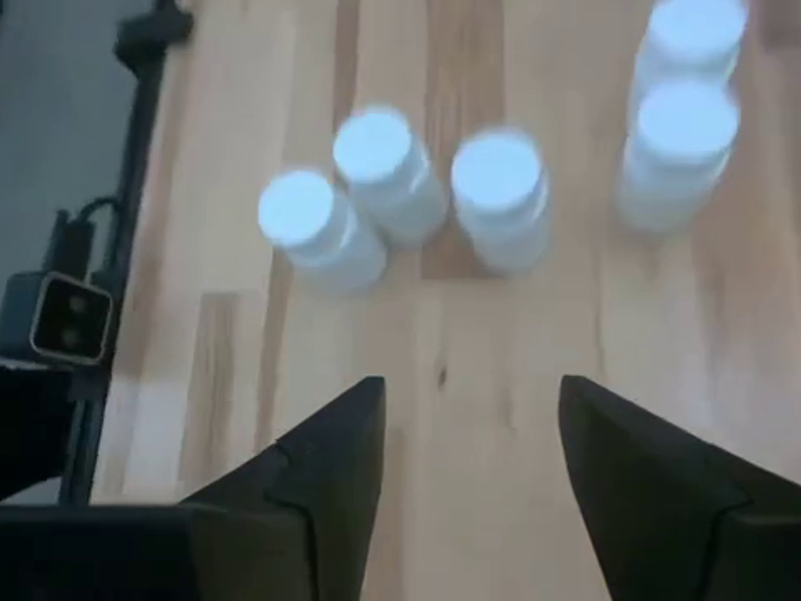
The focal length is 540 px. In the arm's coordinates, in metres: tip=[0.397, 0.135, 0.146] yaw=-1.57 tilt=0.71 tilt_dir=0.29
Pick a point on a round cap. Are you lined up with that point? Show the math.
Round cap: pixel (374, 139)
Where the gripper would land if lowered vertically: (526, 443)
Gap right in the image ≈ -0.054 m
Gap up in the image ≈ 0.122 m
Image right, in the arm's axes = (cos(yaw), sin(yaw)) = (cos(-1.57), sin(-1.57)) = (0.001, -1.000)
Image up, in the arm's axes = (-sin(yaw), cos(yaw)) = (1.000, 0.001)
Move = gap right × image right + gap up × image up = -0.054 × (0.001, -1.000) + 0.122 × (1.000, 0.001) = (0.122, 0.054) m
Goal = tip + move = (0.397, 0.135) + (0.122, 0.054) = (0.519, 0.189) m
Distance to move = √(0.122² + 0.054²) = 0.133 m
Lined up (within 0.02 m)? 0.133 ≥ 0.02, so no
